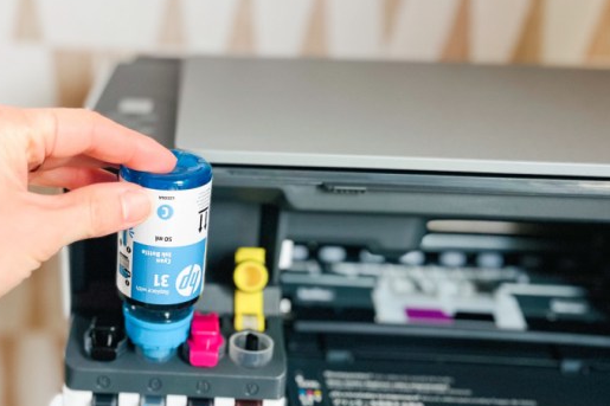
How far back from the lens is the cyan tank cap at pixel (156, 335)? Give it in cm. A rough figure will do.
Answer:
Approximately 57 cm.
How far back from the lens is the cyan ink in bottle? Give it in cm. A rough figure will do.
Answer:
Approximately 55 cm.
I'm about to grab the cyan ink in bottle. How wide is it? Give it in cm. A rough figure will do.
Answer:
4 cm wide.
The cyan ink in bottle, the cyan tank cap at pixel (156, 335): bigger?
Answer:
bigger is the cyan ink in bottle
